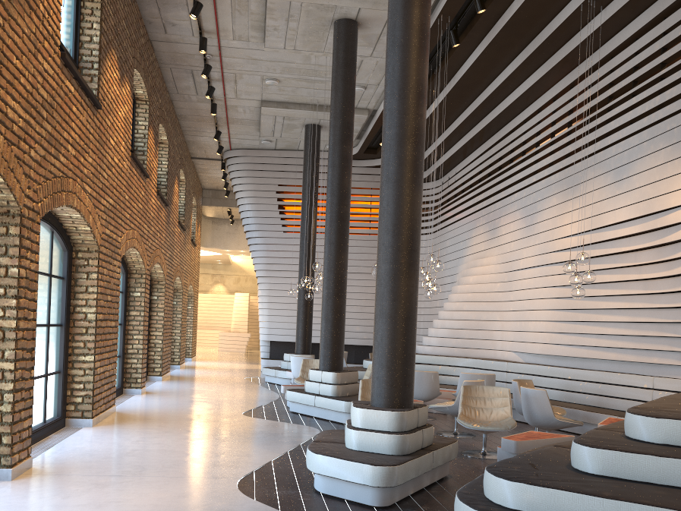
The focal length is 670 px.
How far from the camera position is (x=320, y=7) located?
33.5 feet

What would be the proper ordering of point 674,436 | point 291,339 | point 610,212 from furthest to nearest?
point 291,339
point 610,212
point 674,436

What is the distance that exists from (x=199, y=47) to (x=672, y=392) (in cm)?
885

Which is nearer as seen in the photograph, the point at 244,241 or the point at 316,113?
the point at 316,113

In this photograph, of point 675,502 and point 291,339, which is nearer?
point 675,502

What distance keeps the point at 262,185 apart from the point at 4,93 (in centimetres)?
1365

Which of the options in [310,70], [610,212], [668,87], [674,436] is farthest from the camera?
[310,70]

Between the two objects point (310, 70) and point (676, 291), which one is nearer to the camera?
point (676, 291)

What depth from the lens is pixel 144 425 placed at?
8377 millimetres

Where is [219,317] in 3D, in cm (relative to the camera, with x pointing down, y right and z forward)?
(341, -662, 3640)

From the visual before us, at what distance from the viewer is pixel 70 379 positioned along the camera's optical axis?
8.09 m

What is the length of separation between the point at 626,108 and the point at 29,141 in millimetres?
7092

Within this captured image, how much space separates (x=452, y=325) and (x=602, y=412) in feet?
14.6

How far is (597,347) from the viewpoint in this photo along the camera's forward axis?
32.0 feet

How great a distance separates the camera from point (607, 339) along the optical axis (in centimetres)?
955

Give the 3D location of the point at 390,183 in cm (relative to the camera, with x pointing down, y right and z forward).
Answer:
(-61, 43, 583)

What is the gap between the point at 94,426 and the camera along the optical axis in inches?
320

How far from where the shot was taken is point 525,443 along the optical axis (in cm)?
635

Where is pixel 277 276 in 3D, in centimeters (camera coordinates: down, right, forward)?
(60, -177, 1875)

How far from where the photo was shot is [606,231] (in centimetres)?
916

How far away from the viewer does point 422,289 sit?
1792cm

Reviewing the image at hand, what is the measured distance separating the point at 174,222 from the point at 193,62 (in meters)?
4.62

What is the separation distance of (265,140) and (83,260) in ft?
32.9
